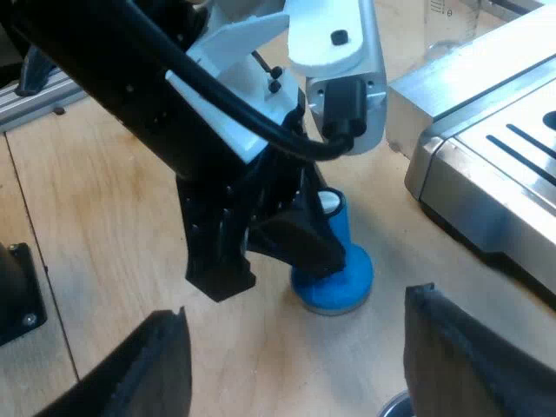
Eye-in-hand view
Question: Can you tell how far the spot at column 303, row 324 is from the camera? Measure in cm. Number only.
Answer: 31.3

Question: Is the spot at column 47, row 306 less than 15 cm out from the lens? (yes/no)
Answer: No

Question: I want the one farther from the camera, the spot at column 56, row 232 or the spot at column 444, row 324.
Answer: spot at column 56, row 232

Question: Seen from the camera, which is farther off, the spot at column 336, row 254 or the spot at column 102, row 173?
Answer: spot at column 102, row 173

Question: What distance separates the spot at column 336, row 254 from the spot at column 303, row 324? Measure in cm. Number only.
Answer: 5.9

Question: What's the depth to the spot at column 300, row 331? Measure in cm. Number only.
Answer: 31.0

Question: Please give distance of the spot at column 444, row 324 from the spot at column 102, row 173. Measure in cm. Number only.
Answer: 38.4

Question: What is the true 3D distance from the spot at column 47, row 306 to the spot at column 300, row 331? Measure in cm. Number only.
Answer: 17.0

